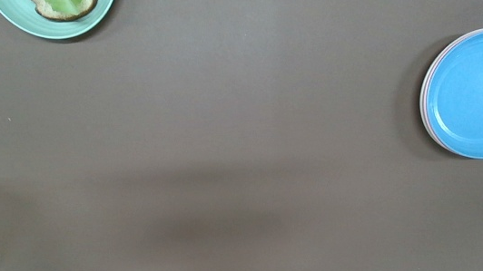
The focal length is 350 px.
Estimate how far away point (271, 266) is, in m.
0.654
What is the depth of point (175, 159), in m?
0.594
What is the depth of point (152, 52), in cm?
54.8
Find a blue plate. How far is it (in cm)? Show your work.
Pixel: (470, 92)
Edges: (469, 38), (469, 156)
Size in the image = 156 - 38 = 118 px
Real size ≈ 18.7 cm
Distance from the camera = focal length * real size / size in the image = 350 * 18.7 / 118 = 55.5 cm
